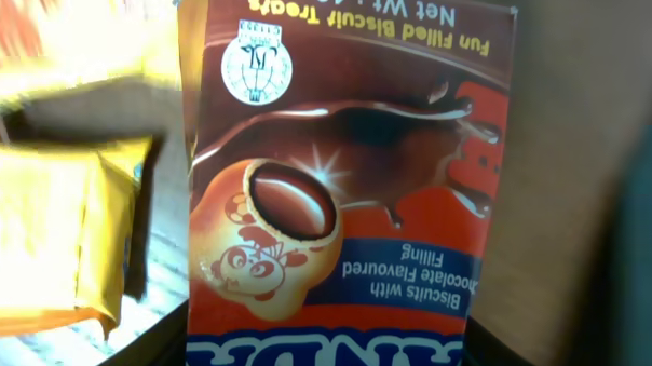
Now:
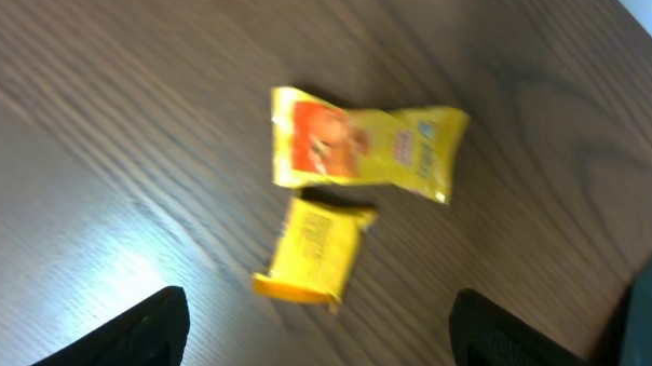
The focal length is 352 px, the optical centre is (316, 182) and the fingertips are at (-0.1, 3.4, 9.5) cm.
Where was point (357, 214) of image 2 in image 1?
[102, 146]
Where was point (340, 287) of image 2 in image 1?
[106, 287]
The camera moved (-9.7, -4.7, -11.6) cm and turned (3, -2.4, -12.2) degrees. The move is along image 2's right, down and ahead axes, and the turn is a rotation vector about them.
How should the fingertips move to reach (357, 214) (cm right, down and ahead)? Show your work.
In image 1: (102, 146)
Lens distortion: small
Without the rotation = (102, 146) rotated by (-3, 2.4, 12.2) degrees = (133, 124)
Shift in x = 133 - 357 = -224 px
Pixels from centre = 133 - 316 = -183 px
Depth = (focal length × move right - pixels from centre × move ahead) / shift = (352 × (-9.7) - (-183) × (-11.6)) / (-224) = (-3414.4 - 2122.8) / (-224) = -5537.2 / (-224) = 24.7 cm
Right of the camera = (x - centre x) × depth / focal length = (357 - 316) × 24.7 / 352 = 2.9 cm
Down from the camera = (y - centre y) × depth / focal length = (214 - 182) × 24.7 / 352 = 2.2 cm
From the fingertips = (right, down, depth) - fingertips = (2.9, 2.2, 24.7) - (-0.1, 3.4, 9.5) = (3.0, -1.2, 15.2) cm
Between the fingers? no
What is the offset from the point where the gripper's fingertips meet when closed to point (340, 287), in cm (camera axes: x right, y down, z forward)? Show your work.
In image 1: (106, 287)
Lens distortion: small
Without the rotation = (106, 287) rotated by (-3, 2.4, 12.2) degrees = (104, 259)
Shift in x = 104 - 340 = -236 px
Pixels from centre = 104 - 316 = -212 px
Depth = (focal length × move right - pixels from centre × move ahead) / shift = (352 × (-9.7) - (-212) × (-11.6)) / (-236) = (-3414.4 - 2459.2) / (-236) = -5873.6 / (-236) = 24.9 cm
Right of the camera = (x - centre x) × depth / focal length = (340 - 316) × 24.9 / 352 = 1.7 cm
Down from the camera = (y - centre y) × depth / focal length = (287 - 182) × 24.9 / 352 = 7.4 cm
From the fingertips = (right, down, depth) - fingertips = (1.7, 7.4, 24.9) - (-0.1, 3.4, 9.5) = (1.8, 4.0, 15.4) cm
Between the fingers? no
